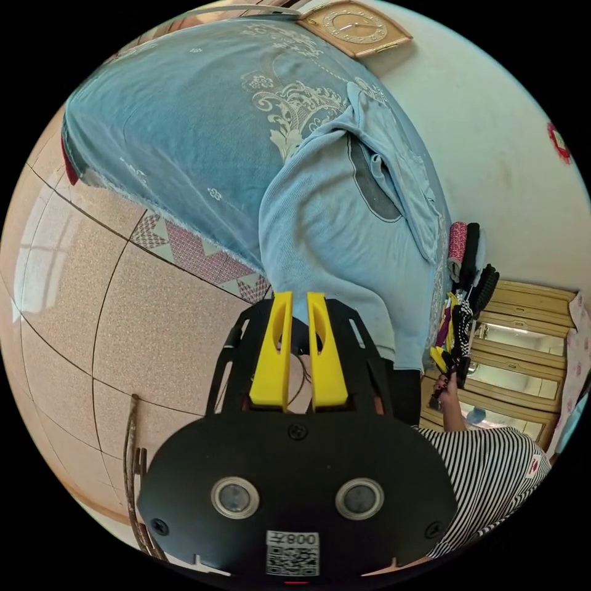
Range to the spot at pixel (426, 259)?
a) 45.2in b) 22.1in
b
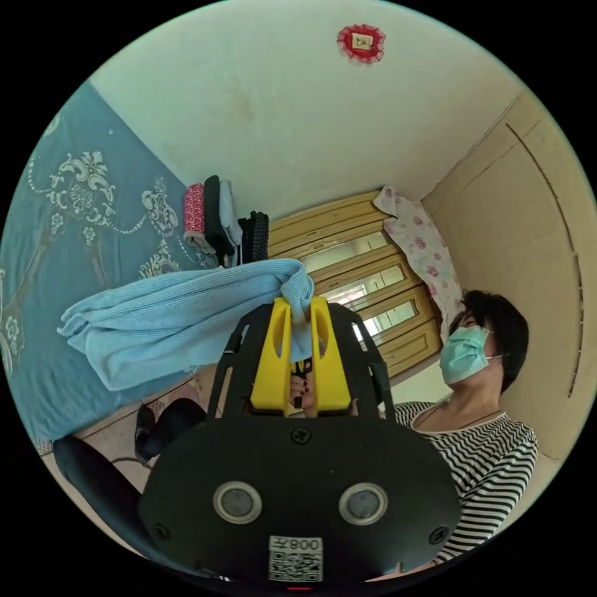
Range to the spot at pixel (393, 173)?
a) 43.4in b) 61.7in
b
